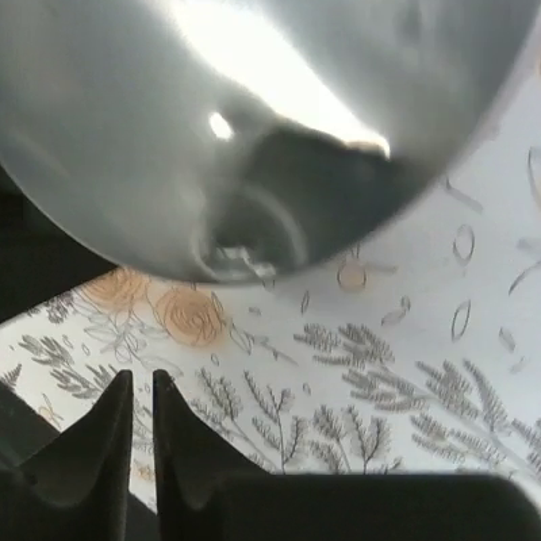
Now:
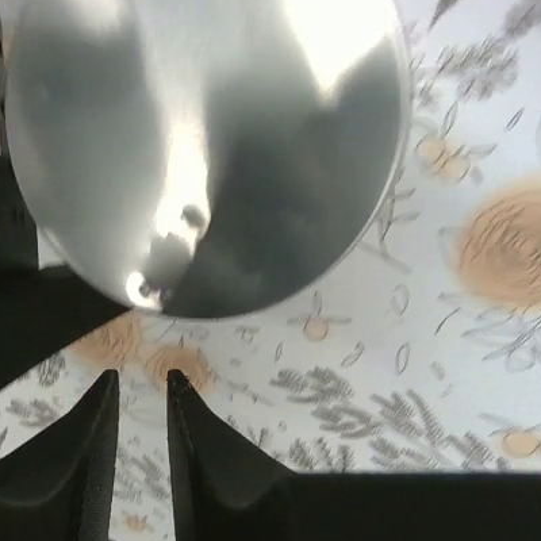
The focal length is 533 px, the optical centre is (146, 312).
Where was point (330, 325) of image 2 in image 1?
[370, 272]
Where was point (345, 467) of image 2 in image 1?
[378, 444]
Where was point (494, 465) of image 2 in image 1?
out of view
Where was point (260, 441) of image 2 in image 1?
[280, 403]
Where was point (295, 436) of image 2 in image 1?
[321, 402]
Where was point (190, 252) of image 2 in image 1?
moved
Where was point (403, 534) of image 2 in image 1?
on the gripper
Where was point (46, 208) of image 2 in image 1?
moved
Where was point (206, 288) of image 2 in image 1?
moved
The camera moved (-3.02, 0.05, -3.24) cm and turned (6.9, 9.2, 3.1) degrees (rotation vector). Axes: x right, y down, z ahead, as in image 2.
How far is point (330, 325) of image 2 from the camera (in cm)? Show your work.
Same point in image 1: (370, 272)
Lens distortion: small
Without the rotation = (370, 272) rotated by (-6.9, -9.2, -3.1) degrees = (274, 328)
Disparity in x = 274 − 330 = -56 px
Pixels from centre = 274 − 146 = 128 px
Depth = (focal length × move right − pixels from centre × move ahead) / disparity = (533 × (-3.02) − 128 × (-3.24)) / (-56) = (-1609.66 − (-414.72)) / (-56) = -1194.94 / (-56) = 21.3 cm
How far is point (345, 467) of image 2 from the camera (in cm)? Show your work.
Same point in image 1: (378, 444)
Lens distortion: small
Without the rotation = (378, 444) rotated by (-6.9, -9.2, -3.1) degrees = (296, 495)
Disparity in x = 296 − 345 = -49 px
Pixels from centre = 296 − 146 = 150 px
Depth = (focal length × move right − pixels from centre × move ahead) / disparity = (533 × (-3.02) − 150 × (-3.24)) / (-49) = (-1609.66 − (-486)) / (-49) = -1123.66 / (-49) = 22.9 cm
